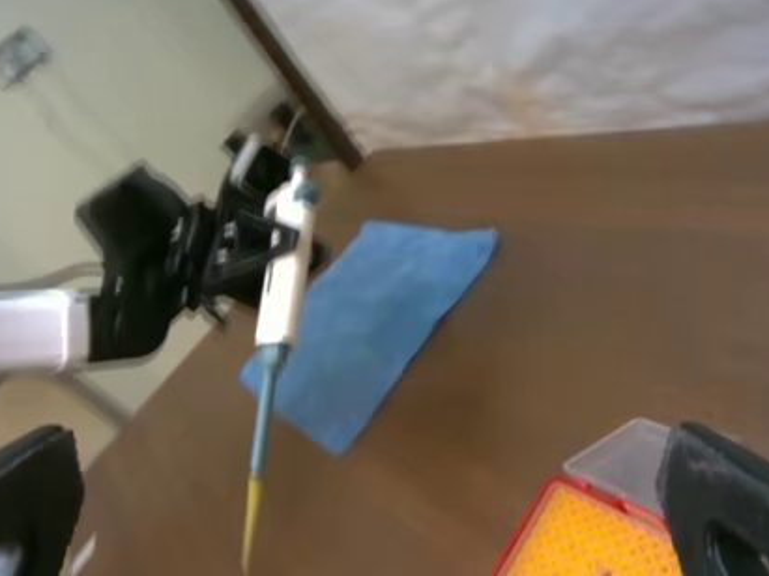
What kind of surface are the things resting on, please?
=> A brown tabletop
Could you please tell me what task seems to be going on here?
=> A robot handling a pipette
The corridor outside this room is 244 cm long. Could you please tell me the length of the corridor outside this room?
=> 244 cm
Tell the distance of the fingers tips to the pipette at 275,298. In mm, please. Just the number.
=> 322
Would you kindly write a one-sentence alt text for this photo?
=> A black robot gripper holds a white pipette with a yellow tip above a brown table with a blue cloth and an orange tip box.
